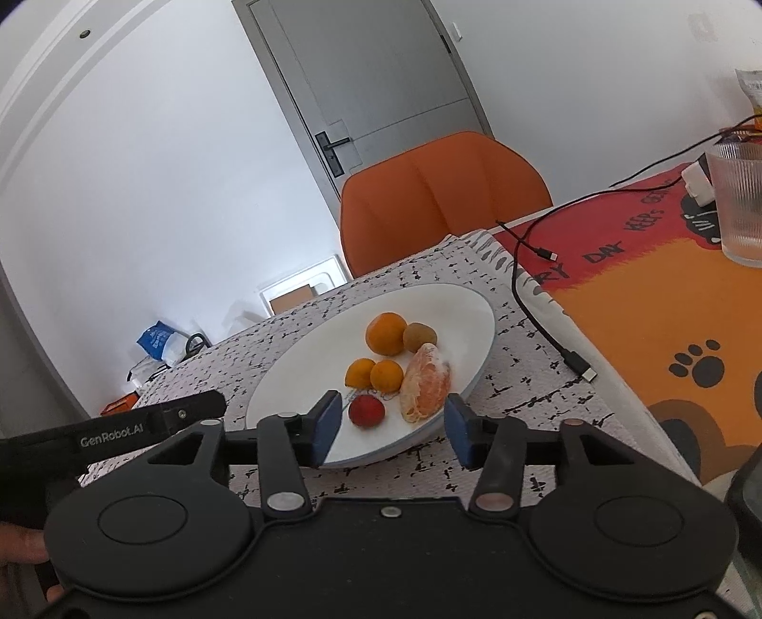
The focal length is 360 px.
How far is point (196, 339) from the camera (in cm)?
184.1
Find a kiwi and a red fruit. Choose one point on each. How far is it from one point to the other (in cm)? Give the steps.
Kiwi: at (419, 337), depth ~ 28.3 cm
Red fruit: at (365, 411), depth ~ 23.9 cm
Difference across the image ~ 6.3 cm
Depth difference = 28.3 - 23.9 = 4.4 cm
Straight-line distance = sqrt(difference across the image**2 + depth difference**2) = sqrt(6.3**2 + 4.4**2) = 7.7 cm
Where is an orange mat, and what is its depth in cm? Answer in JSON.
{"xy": [667, 304], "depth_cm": 21.9}
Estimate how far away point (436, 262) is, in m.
0.459
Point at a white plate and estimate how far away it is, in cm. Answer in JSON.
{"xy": [305, 362], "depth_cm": 32.4}
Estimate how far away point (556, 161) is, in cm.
109.5
